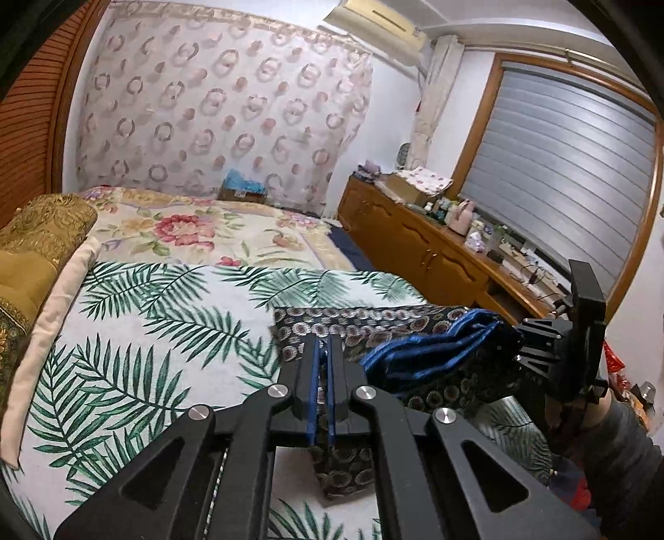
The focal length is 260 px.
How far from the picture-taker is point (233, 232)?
99.4cm

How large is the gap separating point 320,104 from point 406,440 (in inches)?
83.44

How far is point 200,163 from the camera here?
5.193 feet

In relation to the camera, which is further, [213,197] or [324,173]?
[324,173]

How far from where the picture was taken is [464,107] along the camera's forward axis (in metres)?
1.513

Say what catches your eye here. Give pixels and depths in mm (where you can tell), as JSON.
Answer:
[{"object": "palm-leaf sheet", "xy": [145, 332], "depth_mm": 195}, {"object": "gold pillow", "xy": [37, 241]}, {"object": "dark navy garment", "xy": [415, 362]}, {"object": "floral quilt", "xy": [187, 233], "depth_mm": 869}, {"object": "wooden sideboard", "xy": [415, 249], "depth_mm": 1529}]

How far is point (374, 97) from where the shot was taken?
1.755 meters

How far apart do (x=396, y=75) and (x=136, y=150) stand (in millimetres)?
2186

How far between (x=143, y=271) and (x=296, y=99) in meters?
1.875

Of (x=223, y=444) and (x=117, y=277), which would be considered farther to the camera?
(x=117, y=277)

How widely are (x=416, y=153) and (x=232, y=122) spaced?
147.6 cm

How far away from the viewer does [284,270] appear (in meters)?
0.374

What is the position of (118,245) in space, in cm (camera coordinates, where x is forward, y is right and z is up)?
(63.5, -68.2, 11.0)

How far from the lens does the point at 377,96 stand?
5.757ft

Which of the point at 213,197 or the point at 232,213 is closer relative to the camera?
the point at 232,213

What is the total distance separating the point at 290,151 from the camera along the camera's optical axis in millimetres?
1812

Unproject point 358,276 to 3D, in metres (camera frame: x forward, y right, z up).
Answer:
(0.442, 0.056, 0.004)

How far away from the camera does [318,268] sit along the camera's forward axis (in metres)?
0.996
